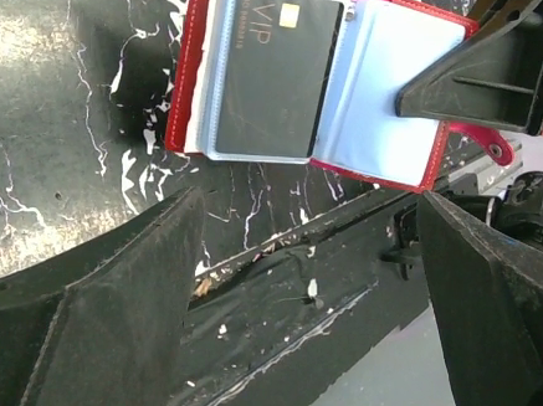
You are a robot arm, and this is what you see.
Looking down the gripper's axis, the fingertips are behind the dark card by 10.8 cm.
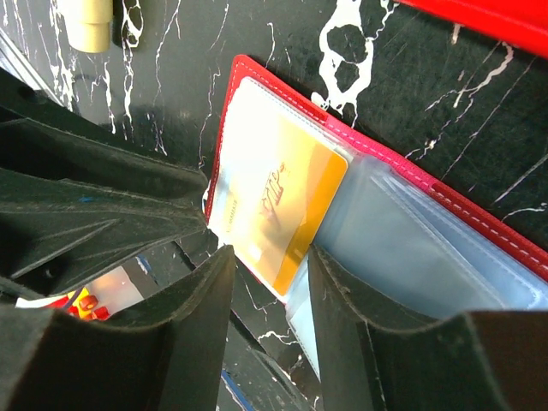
Looking down the gripper's axis, the fingertips are behind the gold vip card by 2.3 cm.
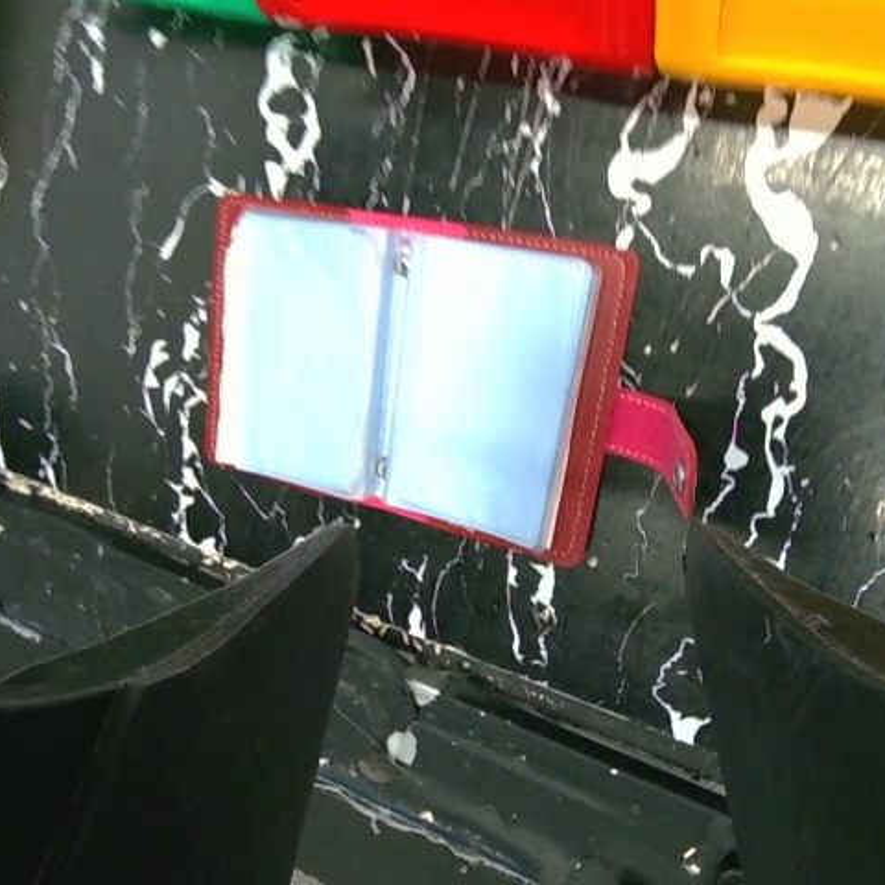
Looking down the gripper's axis, the fingertips are behind the card holder at (412,367) by 10.0 cm.
